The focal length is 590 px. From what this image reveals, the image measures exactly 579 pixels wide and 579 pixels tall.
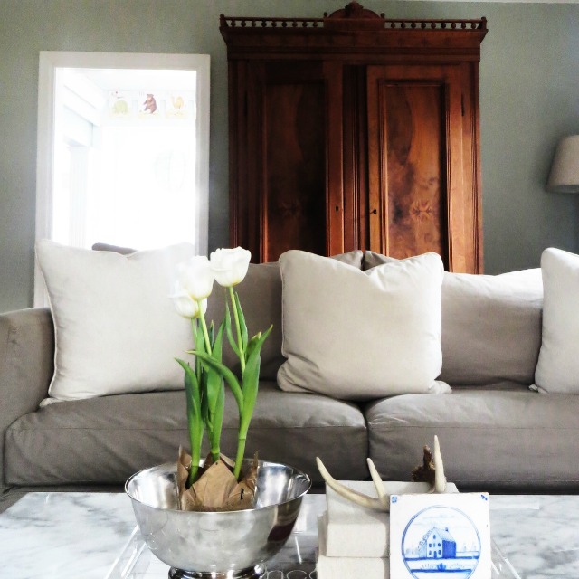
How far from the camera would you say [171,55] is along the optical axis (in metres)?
3.79

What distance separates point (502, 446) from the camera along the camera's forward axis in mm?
1420

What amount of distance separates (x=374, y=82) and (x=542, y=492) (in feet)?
8.30

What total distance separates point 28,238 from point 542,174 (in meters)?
3.36

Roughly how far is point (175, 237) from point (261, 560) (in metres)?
5.79

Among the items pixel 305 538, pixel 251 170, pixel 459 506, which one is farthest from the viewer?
pixel 251 170

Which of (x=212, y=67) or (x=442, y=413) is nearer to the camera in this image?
(x=442, y=413)

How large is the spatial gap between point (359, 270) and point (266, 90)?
6.31 ft

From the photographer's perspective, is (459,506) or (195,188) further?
(195,188)

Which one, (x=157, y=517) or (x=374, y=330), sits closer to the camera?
(x=157, y=517)

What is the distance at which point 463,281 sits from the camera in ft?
6.34

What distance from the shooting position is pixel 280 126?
3352mm

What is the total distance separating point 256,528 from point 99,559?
235 mm

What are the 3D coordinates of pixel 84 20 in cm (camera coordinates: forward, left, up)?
(381, 132, 173)

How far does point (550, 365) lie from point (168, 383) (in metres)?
1.11

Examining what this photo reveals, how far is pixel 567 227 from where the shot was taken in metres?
3.85

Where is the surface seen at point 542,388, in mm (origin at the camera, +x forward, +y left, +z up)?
(1744, -744, -291)

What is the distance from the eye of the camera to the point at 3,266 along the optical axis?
12.5 feet

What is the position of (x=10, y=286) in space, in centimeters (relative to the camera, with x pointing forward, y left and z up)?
(379, 178, 2)

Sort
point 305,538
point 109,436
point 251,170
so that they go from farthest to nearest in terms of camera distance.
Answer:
1. point 251,170
2. point 109,436
3. point 305,538

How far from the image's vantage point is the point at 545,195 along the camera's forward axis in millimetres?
3867

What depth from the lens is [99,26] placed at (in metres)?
3.82

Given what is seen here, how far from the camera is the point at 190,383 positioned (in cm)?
73
